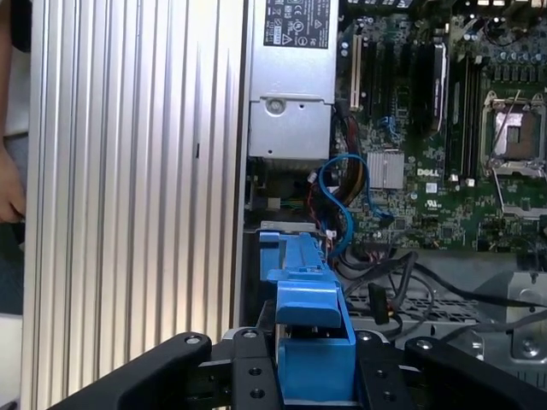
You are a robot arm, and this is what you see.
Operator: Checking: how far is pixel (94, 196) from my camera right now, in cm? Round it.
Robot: 43 centimeters
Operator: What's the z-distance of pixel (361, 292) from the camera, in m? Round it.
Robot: 0.40 meters
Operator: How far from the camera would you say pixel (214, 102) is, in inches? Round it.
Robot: 17 inches
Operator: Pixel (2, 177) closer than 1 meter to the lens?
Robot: yes
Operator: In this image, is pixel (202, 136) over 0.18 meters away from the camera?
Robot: yes
